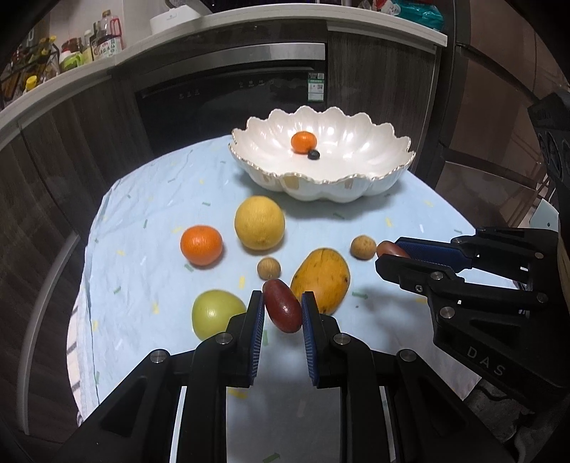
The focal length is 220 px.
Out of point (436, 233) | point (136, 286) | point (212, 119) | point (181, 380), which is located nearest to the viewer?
point (181, 380)

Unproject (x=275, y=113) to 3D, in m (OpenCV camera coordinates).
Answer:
(-0.012, -0.254, 0.381)

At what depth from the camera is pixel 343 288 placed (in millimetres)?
178

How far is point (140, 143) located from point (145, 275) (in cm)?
63.1

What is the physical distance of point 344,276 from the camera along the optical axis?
0.597 ft

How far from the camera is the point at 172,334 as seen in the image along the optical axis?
0.177m

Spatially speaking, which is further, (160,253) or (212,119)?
(212,119)

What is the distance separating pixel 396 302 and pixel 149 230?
322mm

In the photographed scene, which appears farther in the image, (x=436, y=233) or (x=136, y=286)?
(x=436, y=233)

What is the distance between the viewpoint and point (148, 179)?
1.194 feet

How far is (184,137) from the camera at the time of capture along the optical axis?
0.607 m

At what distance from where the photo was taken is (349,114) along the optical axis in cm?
52.9

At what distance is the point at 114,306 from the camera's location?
192mm

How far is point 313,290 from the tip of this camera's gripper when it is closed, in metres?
0.048

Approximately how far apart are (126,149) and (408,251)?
793mm

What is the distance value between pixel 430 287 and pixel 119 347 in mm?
268

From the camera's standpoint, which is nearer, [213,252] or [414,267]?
[414,267]

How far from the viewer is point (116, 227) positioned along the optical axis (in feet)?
0.908

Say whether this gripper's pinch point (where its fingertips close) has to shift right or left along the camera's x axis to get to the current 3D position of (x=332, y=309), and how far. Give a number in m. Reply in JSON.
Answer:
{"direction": "right", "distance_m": 0.043}

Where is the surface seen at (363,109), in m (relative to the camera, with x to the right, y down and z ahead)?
(0.231, -0.377, 0.509)

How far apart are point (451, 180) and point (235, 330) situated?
0.724 metres

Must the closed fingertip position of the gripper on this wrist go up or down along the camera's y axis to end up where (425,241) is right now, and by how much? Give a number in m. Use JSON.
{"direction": "up", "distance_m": 0.035}

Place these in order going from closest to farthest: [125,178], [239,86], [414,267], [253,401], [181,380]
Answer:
1. [181,380]
2. [414,267]
3. [253,401]
4. [125,178]
5. [239,86]

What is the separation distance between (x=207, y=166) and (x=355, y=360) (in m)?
0.392

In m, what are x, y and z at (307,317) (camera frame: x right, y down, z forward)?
(0.012, 0.035, 0.096)

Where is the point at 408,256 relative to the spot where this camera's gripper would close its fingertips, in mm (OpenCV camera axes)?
(86, -25, 1)

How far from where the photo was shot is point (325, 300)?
0.168m
